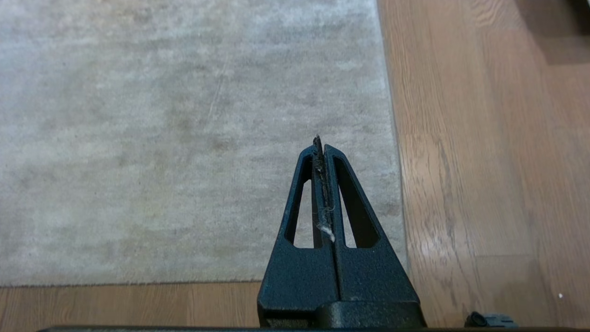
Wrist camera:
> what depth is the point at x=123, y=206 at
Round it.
74 centimeters
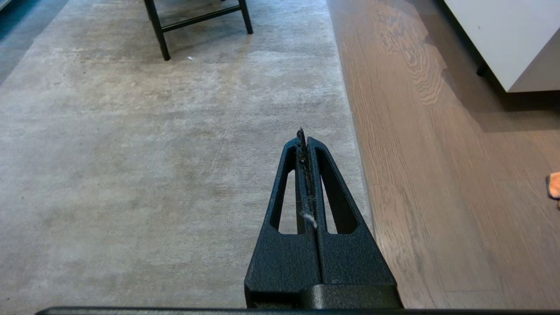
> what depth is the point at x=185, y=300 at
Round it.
70 centimeters
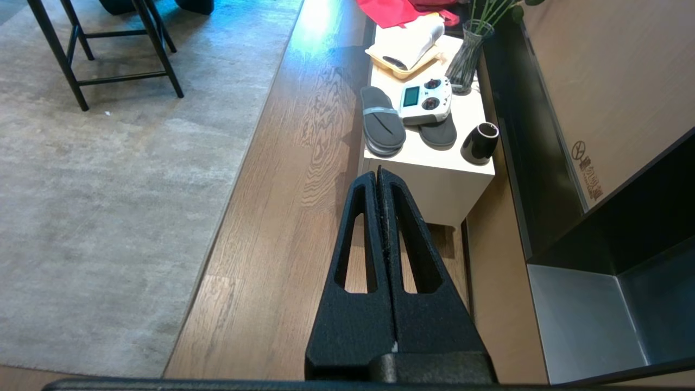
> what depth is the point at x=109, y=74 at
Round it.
167 centimeters
